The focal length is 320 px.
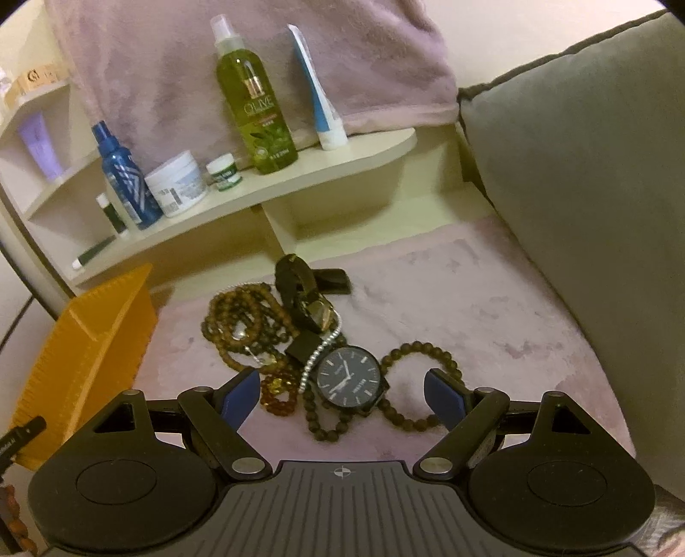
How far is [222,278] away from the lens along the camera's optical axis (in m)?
0.39

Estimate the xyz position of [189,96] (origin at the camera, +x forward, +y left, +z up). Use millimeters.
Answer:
(282, 168, 222)

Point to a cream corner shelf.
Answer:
[299, 171]

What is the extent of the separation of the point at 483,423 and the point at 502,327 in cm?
16.9

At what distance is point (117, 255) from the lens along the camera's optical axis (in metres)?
0.33

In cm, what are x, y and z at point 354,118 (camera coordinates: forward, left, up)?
(30.7, -1.6, 18.8)

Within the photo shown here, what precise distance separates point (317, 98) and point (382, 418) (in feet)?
0.92

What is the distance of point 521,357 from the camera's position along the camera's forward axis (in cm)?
19.4

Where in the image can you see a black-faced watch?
[347,374]

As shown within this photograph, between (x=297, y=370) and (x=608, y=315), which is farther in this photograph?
(x=297, y=370)

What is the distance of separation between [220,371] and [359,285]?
15.0 cm

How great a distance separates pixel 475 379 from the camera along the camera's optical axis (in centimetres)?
19.6

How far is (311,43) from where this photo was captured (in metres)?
0.25

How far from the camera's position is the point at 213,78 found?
27.1 cm

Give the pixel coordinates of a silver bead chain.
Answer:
[312, 360]

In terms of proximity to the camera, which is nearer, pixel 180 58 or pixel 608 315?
pixel 608 315

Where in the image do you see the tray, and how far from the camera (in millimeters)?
(85,351), 370 millimeters

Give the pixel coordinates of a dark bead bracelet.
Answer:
(421, 385)

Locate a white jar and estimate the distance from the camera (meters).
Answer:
(178, 184), 0.305 meters

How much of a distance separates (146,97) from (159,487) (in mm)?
401

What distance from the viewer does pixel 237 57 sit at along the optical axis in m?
0.23

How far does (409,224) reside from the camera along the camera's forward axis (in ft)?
1.15

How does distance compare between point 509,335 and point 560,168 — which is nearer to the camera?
point 560,168
